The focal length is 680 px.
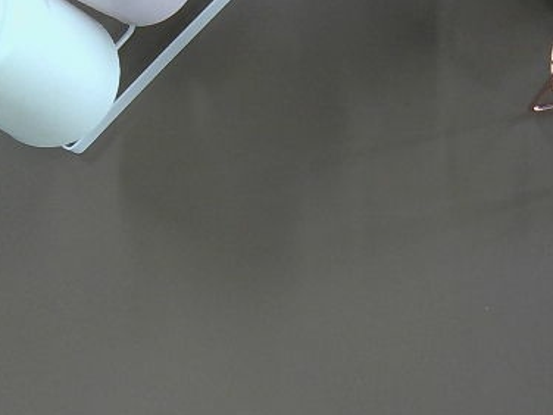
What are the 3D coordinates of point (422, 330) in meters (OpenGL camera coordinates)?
(0.088, -0.074, -0.406)

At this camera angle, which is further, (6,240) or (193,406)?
(6,240)

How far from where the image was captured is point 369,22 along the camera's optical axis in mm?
430

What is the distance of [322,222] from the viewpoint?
0.42m

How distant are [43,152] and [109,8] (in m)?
0.14

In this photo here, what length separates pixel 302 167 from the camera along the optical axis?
42.7cm

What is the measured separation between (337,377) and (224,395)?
7.1 centimetres

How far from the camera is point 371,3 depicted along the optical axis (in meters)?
0.43

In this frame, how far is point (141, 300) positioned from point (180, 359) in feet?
0.15

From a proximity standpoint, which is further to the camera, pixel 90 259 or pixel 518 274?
pixel 90 259

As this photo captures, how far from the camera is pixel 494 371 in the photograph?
0.40m

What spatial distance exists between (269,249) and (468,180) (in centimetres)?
12.8

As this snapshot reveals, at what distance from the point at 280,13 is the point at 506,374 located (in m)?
0.26

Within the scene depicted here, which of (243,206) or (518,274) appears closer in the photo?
(518,274)

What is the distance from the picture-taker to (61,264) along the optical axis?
17.48 inches

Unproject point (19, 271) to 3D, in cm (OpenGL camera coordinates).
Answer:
(-16.6, -4.2, -44.7)

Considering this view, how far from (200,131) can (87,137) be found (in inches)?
2.92

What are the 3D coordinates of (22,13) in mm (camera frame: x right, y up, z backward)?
(-107, 82, -296)

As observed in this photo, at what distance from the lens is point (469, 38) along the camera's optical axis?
0.42 meters

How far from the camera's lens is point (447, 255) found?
0.41 m

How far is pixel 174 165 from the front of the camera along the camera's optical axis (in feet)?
1.44
